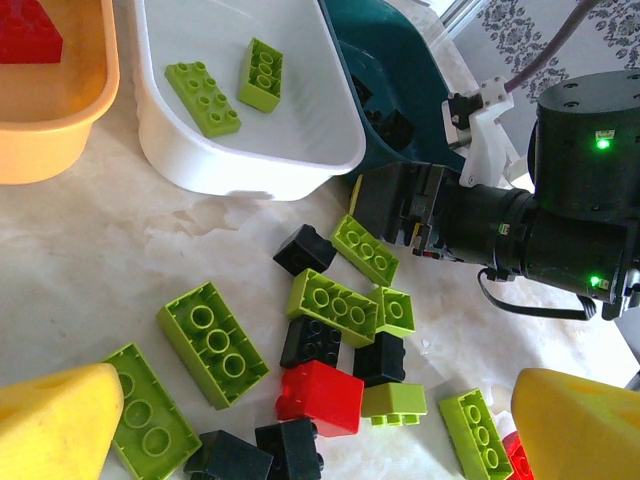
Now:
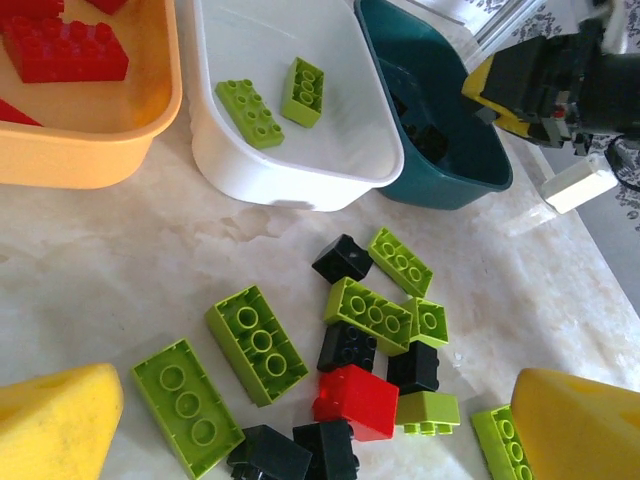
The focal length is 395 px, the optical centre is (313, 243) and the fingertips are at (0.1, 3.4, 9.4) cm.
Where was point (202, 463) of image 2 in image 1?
[154, 475]
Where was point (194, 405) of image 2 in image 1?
[145, 413]
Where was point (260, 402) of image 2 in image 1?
[218, 405]
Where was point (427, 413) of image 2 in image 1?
[393, 405]
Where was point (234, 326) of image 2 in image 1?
[187, 327]
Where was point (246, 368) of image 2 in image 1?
[201, 370]
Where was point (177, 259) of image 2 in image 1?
[125, 257]
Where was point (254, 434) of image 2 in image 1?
[210, 441]
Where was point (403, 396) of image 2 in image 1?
[369, 388]
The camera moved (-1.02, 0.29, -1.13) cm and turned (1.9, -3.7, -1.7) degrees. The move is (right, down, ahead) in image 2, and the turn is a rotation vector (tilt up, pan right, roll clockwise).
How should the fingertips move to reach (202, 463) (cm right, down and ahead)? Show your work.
Match in image 1: (154, 475)
Lens distortion: small
With the camera's turn undone = (154, 475) rotated by (-1.9, 3.7, 1.7) degrees = (173, 483)
Disparity in x = 173 - 202 = -29 px
Pixels from centre = 173 - 313 = -140 px
Depth = (focal length × move right - pixels from centre × move ahead) / disparity = (395 × (-1.02) - (-140) × (-1.13)) / (-29) = (-402.9 - 158.2) / (-29) = -561.1 / (-29) = 19.3 cm
Right of the camera ≈ -5.5 cm
Down from the camera ≈ 10.9 cm
Offset = (right, down, depth) - fingertips = (-5.5, 10.9, 19.3) - (0.1, 3.4, 9.4) = (-5.6, 7.5, 9.9) cm
Would the fingertips close on that exact spot? no
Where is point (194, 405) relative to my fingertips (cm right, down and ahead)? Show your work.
Match in image 1: (145, 413)
Lens distortion: small
With the camera's turn undone = (145, 413) rotated by (-1.9, 3.7, 1.7) degrees = (167, 420)
Disparity in x = 167 - 194 = -27 px
Pixels from centre = 167 - 313 = -146 px
Depth = (focal length × move right - pixels from centre × move ahead) / disparity = (395 × (-1.02) - (-146) × (-1.13)) / (-27) = (-402.9 - 164.98) / (-27) = -567.88 / (-27) = 21.0 cm
Right of the camera = (x - centre x) × depth / focal length = (194 - 313) × 21.0 / 395 = -6.3 cm
Down from the camera = (y - centre y) × depth / focal length = (405 - 243) × 21.0 / 395 = 8.6 cm
Offset = (right, down, depth) - fingertips = (-6.3, 8.6, 21.0) - (0.1, 3.4, 9.4) = (-6.4, 5.2, 11.6) cm
Would the fingertips close on that exact spot? no
